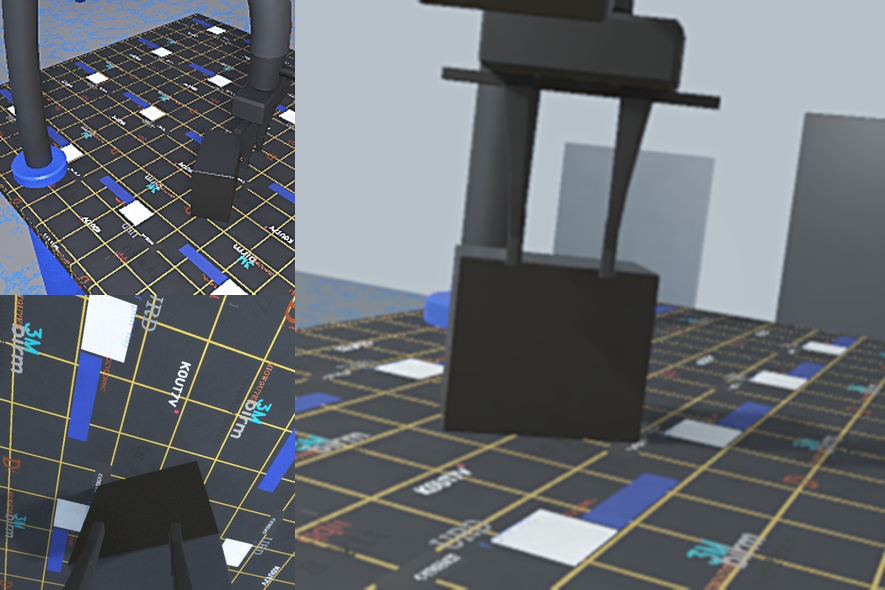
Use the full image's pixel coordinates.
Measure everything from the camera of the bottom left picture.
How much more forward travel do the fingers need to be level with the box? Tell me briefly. Something like 12 mm.
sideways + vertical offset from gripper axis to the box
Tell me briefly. Move 5 mm right and 17 mm down.
